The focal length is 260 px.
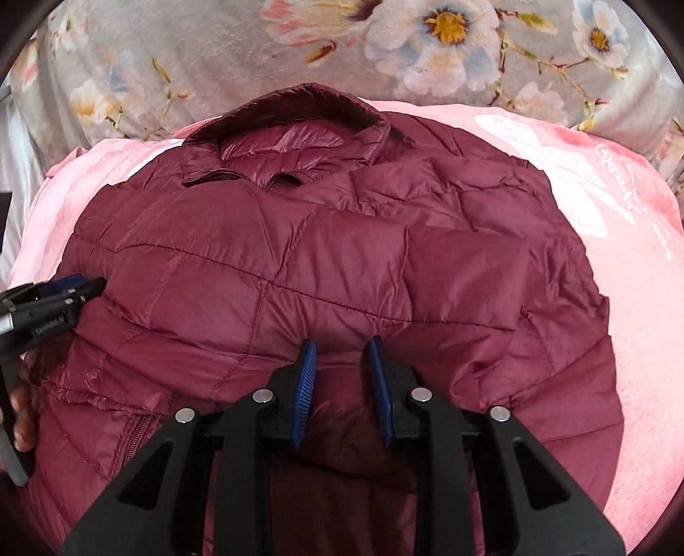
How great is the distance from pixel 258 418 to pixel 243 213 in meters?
0.123

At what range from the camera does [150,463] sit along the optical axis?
0.042 metres

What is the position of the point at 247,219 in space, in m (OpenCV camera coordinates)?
(-0.056, -0.035, 0.150)

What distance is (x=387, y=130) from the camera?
19.8 centimetres

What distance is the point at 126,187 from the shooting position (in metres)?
0.258

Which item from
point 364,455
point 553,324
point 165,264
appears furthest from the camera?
point 165,264

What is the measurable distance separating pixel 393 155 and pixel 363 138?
3.0cm

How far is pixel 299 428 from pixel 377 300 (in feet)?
0.231

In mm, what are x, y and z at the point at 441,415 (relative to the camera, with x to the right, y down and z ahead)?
(29, 39, 63)

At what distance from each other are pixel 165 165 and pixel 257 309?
0.991 ft

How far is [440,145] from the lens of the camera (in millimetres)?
207

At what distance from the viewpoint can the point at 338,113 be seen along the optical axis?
23.6cm

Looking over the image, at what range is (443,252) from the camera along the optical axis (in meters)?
0.126

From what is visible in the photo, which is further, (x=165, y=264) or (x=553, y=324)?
(x=165, y=264)

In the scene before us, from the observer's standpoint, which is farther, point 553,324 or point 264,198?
point 264,198

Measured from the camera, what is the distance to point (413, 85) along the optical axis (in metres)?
0.329

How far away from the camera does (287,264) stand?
0.135m

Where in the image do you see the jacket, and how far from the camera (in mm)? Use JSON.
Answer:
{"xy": [325, 257], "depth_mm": 134}
